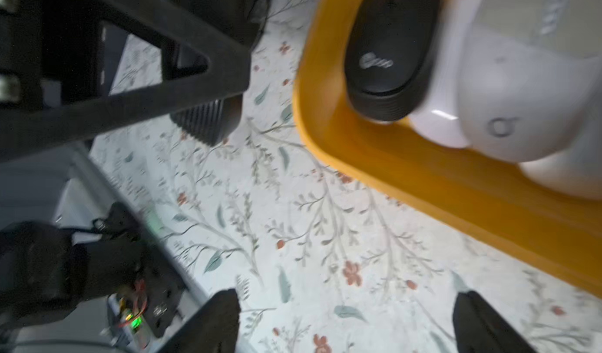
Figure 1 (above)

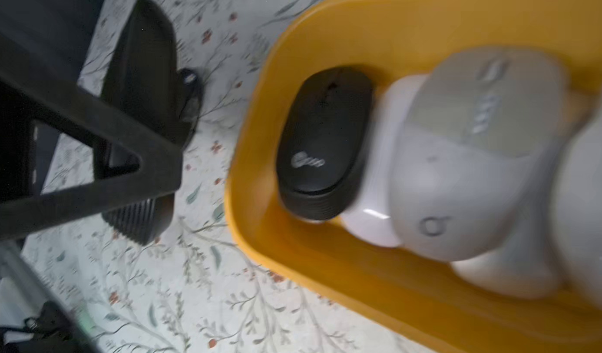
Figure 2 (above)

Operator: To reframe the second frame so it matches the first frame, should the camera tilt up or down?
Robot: down
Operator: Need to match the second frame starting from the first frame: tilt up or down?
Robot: up
